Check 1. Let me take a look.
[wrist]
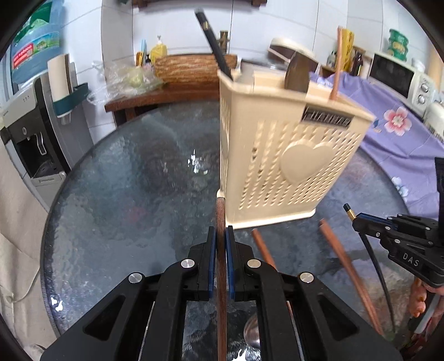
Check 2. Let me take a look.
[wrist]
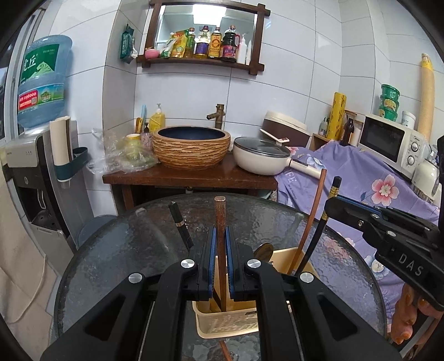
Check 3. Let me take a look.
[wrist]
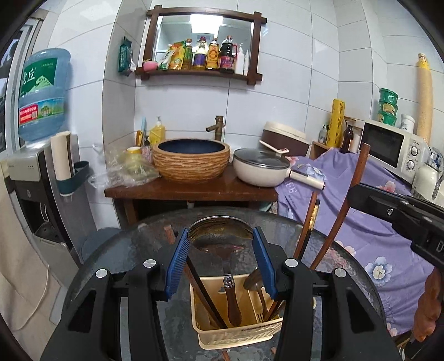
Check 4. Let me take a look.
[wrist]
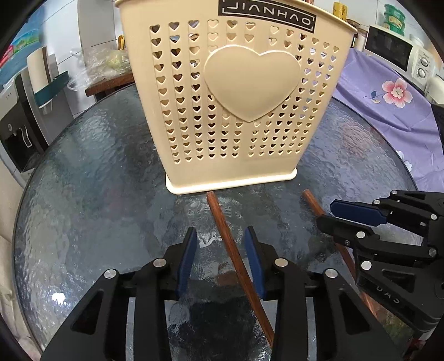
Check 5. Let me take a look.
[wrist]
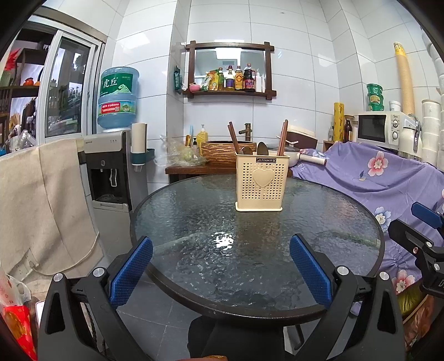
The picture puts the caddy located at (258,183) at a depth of 44.2 cm.
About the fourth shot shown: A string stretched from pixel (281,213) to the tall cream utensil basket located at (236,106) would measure 10.3 cm.
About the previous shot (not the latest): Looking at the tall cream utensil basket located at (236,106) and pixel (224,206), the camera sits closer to the tall cream utensil basket located at (236,106).
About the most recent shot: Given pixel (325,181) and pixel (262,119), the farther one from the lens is pixel (262,119).
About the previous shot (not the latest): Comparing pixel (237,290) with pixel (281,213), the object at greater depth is pixel (281,213).
